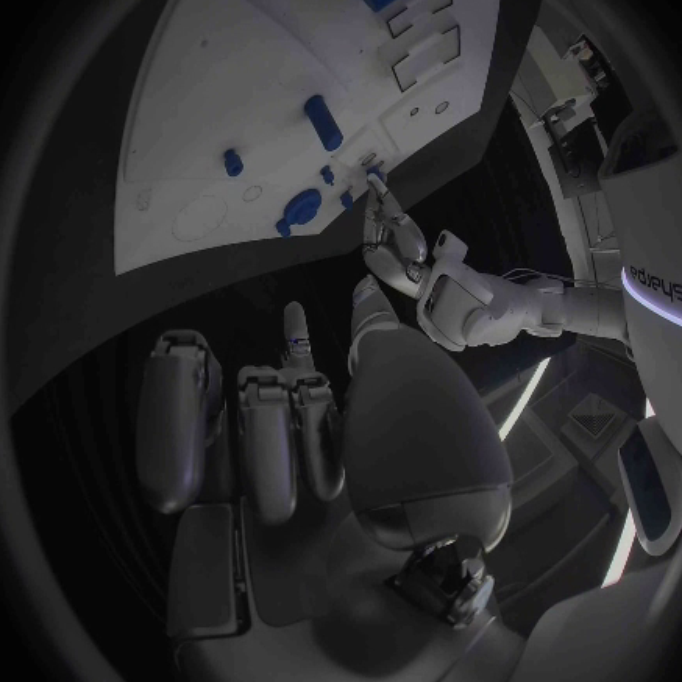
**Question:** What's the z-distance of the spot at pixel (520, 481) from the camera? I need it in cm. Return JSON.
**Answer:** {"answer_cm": 142.1}

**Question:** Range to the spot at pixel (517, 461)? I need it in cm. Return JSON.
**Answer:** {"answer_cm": 160.8}

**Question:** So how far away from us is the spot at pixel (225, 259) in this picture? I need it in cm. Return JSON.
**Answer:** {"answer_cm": 30.4}

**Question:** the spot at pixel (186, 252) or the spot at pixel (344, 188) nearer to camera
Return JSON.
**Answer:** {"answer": "spot at pixel (186, 252)"}

